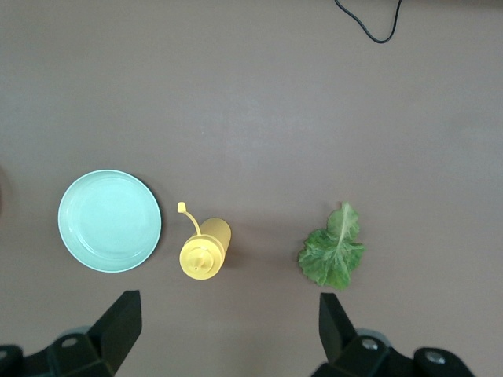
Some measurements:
Does the TCP fall short of the yellow squeeze bottle after 24 inches along its heading?

no

Exercise: find the lateral displacement from the fingertips to the lettuce. Give it in inches. Use signs: + is right.

+6.4

How far past the fingertips, in the pointing direction, is the lettuce in inches?

15.9

Sideways, where's the yellow squeeze bottle compared to the fingertips in inches? Use signs: + is right.

-2.2

